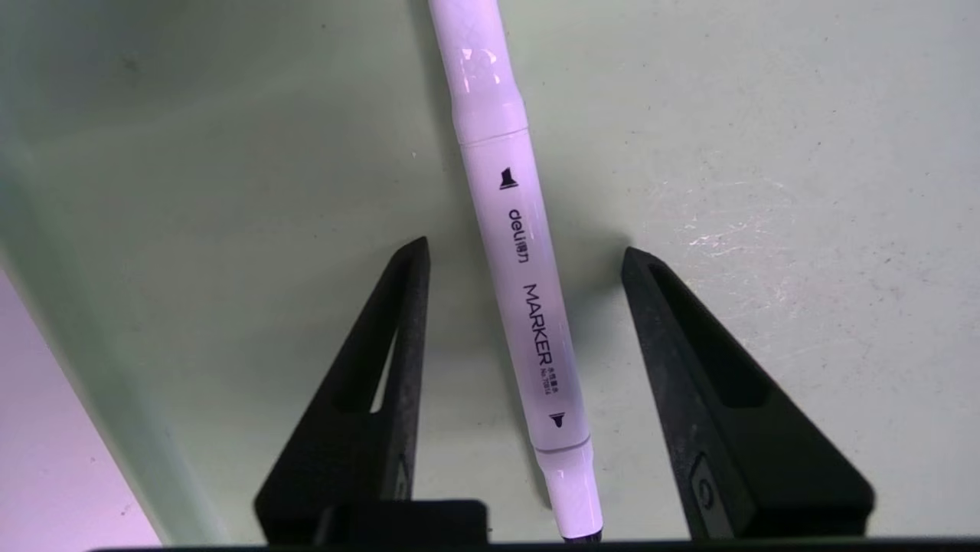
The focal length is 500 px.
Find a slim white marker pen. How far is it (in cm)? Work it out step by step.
Location: (524, 306)
Endpoints: (491, 275), (555, 261)
Span in the image = sqrt((555 - 491)^2 + (275 - 261)^2) = 66 px
Real span ≈ 1.5 cm
Distance from the camera = focal length * real span / span in the image = 500 * 1.5 / 66 = 11.4 cm
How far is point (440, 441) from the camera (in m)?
0.145
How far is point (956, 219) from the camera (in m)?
0.128
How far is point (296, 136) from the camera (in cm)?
11.6
